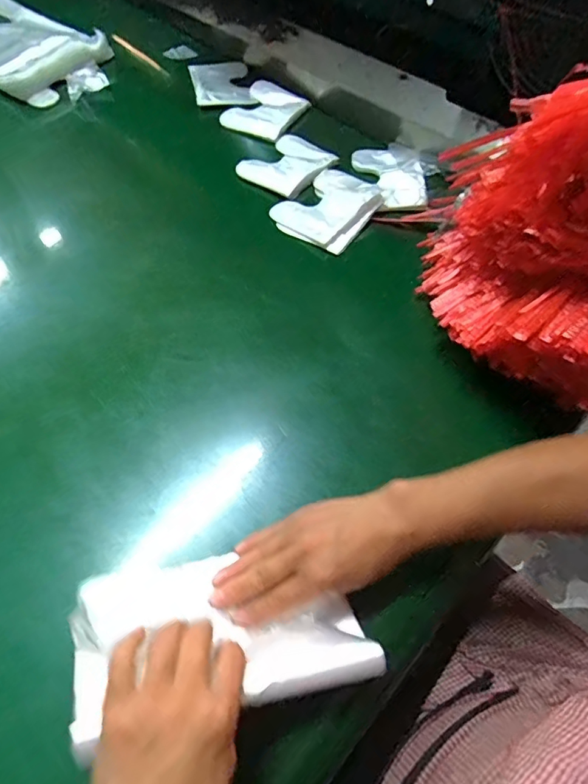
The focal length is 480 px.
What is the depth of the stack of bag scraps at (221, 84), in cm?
76.8
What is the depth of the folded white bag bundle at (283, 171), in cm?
68.6
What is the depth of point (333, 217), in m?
0.622
